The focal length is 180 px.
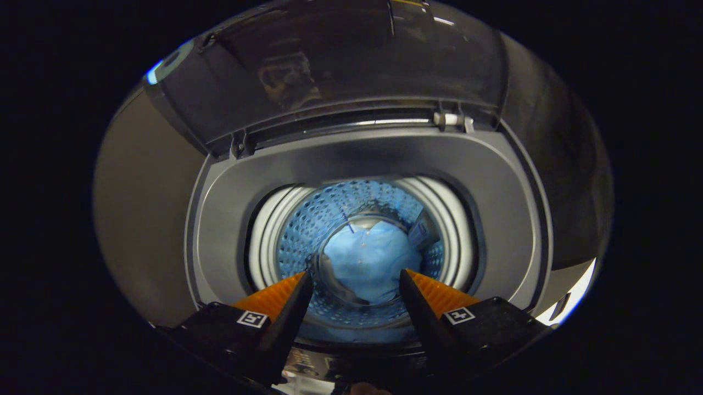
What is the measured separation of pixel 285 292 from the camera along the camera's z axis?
0.329 feet

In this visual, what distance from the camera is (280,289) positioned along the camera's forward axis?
4.02 inches

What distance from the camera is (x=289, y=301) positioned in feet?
0.289

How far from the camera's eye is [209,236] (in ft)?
0.528

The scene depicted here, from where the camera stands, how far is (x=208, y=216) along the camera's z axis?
0.539ft
